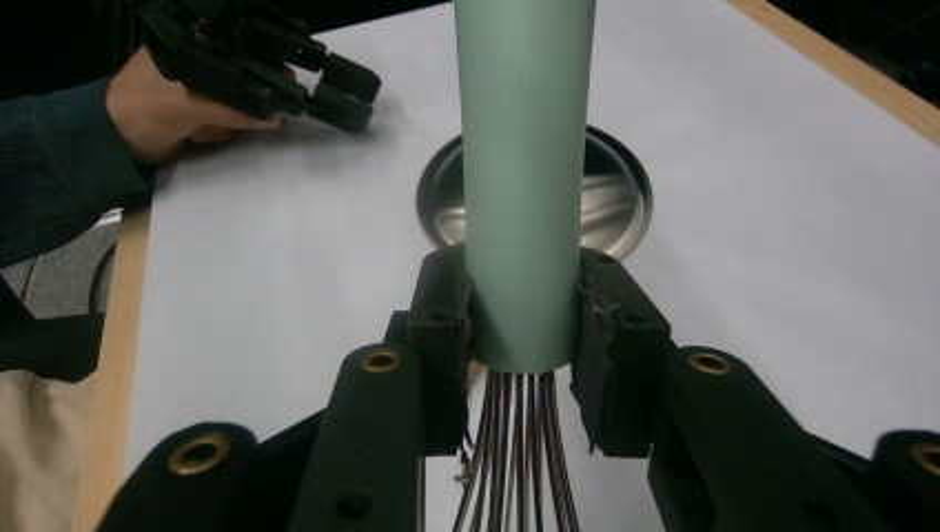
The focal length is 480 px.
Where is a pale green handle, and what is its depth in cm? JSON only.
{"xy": [524, 38], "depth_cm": 7.6}
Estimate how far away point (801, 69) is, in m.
0.361
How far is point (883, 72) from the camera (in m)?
1.290
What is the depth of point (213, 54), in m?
0.281
